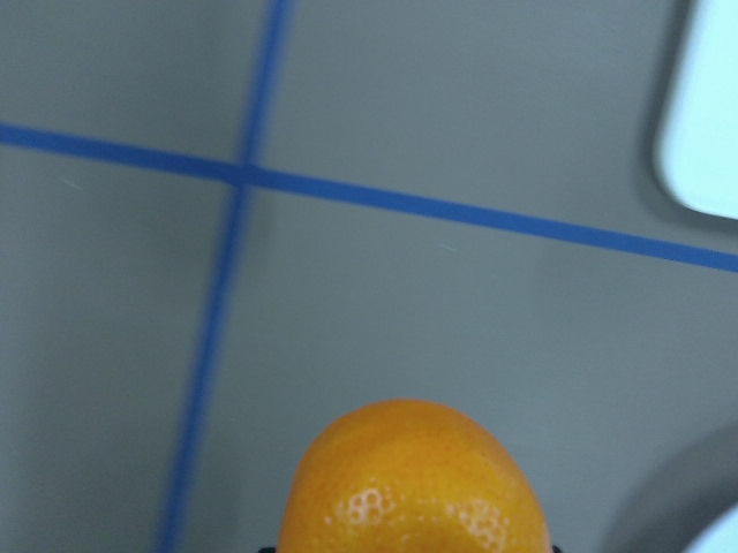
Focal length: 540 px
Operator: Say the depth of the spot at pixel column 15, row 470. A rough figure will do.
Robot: 11 inches
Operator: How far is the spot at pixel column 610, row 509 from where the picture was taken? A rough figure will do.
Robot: 12 inches
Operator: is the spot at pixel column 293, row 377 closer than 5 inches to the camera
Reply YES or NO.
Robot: NO
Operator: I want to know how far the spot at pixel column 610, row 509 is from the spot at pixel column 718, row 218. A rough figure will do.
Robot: 7 inches
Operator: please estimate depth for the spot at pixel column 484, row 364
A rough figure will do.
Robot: 12 inches
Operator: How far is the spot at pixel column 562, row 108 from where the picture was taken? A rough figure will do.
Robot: 11 inches
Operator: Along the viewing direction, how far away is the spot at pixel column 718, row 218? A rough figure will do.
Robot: 12 inches
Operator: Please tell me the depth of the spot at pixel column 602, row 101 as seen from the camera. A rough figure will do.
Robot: 11 inches
